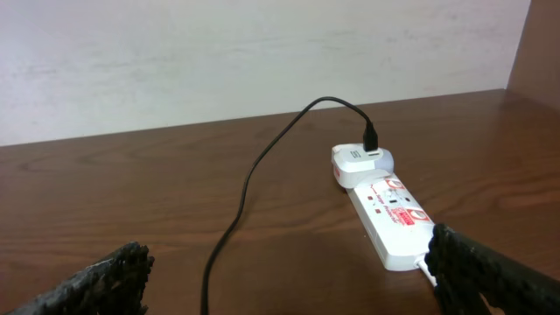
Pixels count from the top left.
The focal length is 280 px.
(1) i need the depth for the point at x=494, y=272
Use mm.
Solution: 66 millimetres.
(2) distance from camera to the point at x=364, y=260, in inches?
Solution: 11.1 inches.
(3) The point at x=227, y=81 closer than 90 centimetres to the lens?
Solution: Yes.
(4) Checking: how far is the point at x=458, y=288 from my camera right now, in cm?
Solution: 7.9 centimetres.
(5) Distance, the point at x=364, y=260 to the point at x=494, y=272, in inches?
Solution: 9.1 inches.
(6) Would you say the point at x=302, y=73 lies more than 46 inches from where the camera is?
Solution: No.
